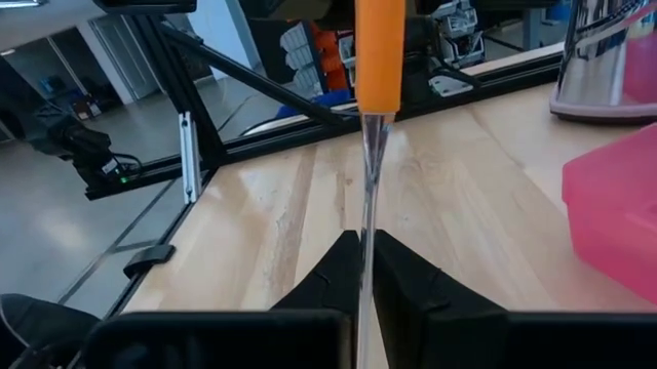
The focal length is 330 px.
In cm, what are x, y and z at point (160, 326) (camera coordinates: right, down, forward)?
(-1.8, 1.5, 3.4)

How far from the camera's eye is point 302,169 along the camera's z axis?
543mm

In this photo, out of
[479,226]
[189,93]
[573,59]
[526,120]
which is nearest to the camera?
[479,226]

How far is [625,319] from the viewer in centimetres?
3.4

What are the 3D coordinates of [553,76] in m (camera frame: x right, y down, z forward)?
(0.367, -0.181, 0.540)

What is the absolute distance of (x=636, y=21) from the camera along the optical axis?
12.22 inches

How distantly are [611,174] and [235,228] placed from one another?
39.3cm

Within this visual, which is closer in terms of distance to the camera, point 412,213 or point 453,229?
point 453,229

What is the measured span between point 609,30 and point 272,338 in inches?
17.08

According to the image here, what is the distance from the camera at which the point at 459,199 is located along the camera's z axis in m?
0.359

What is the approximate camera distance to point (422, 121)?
0.575 meters

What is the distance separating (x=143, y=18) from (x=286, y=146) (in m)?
0.292

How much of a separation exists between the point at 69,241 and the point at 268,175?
287.6 centimetres

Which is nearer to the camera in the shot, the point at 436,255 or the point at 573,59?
the point at 436,255

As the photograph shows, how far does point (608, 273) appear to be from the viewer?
232mm

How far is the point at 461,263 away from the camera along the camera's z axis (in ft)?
0.920

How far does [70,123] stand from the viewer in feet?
1.896

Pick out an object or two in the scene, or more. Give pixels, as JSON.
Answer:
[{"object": "clear handle", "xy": [366, 221]}]
